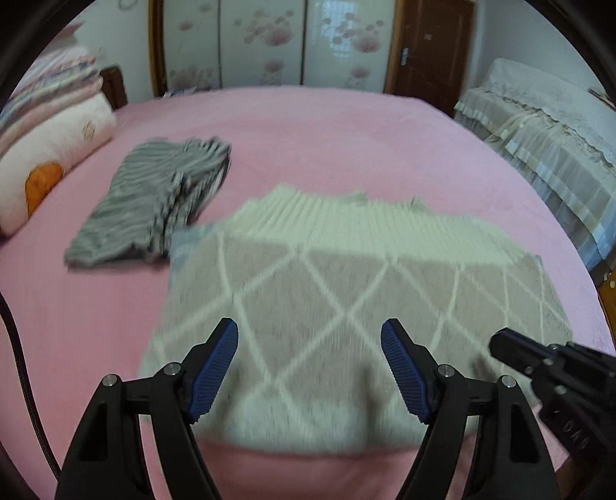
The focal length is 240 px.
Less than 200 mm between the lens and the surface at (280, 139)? no
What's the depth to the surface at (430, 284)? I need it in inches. 8.1 in
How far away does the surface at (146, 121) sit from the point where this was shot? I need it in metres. 0.744 m
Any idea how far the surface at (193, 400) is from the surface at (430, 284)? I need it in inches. 8.5 in
